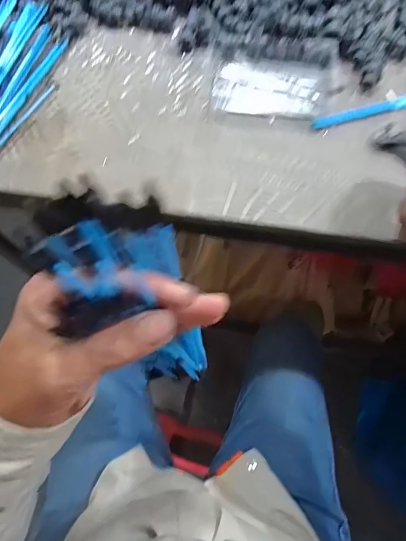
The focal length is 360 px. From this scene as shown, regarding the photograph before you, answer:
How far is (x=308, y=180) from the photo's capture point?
0.383 m

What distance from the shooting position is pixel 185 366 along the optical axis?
1.190 feet

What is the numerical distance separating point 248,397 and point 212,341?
454 mm

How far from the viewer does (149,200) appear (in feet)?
1.233

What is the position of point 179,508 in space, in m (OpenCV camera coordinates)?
(-0.022, 0.229, 0.351)

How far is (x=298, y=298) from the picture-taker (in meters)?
0.933

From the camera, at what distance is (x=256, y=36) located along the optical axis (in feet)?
1.396

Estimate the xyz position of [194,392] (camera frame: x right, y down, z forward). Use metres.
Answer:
(-0.024, 0.339, 1.011)

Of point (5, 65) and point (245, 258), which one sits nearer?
point (5, 65)

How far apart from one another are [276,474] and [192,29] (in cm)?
55.6

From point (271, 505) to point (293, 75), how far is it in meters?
0.505

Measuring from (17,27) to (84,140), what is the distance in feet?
0.506

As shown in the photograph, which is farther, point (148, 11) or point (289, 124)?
point (148, 11)

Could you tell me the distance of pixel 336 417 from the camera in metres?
1.012

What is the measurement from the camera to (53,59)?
44.9 cm

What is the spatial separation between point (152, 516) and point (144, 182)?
32.8 centimetres

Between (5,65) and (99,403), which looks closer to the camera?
(5,65)

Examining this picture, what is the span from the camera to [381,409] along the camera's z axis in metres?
0.921

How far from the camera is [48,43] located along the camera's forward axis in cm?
45.0

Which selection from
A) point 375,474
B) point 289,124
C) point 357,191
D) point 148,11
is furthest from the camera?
point 375,474

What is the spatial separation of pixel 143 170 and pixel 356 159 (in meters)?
0.230

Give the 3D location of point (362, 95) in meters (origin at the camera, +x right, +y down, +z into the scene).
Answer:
(0.187, -0.206, 0.425)

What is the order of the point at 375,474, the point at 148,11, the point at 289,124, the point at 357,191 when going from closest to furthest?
the point at 357,191
the point at 289,124
the point at 148,11
the point at 375,474
